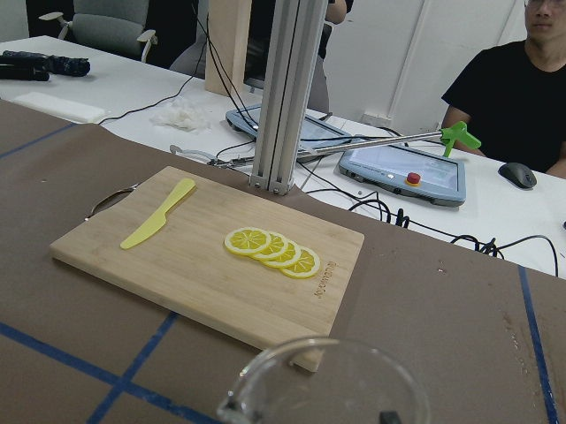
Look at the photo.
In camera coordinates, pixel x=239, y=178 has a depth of 68 centimeters.
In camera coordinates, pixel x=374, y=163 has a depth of 100 centimeters.
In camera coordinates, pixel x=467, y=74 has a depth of 149 centimeters.
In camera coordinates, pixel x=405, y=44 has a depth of 227 centimeters.
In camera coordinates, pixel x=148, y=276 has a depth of 46 centimeters.
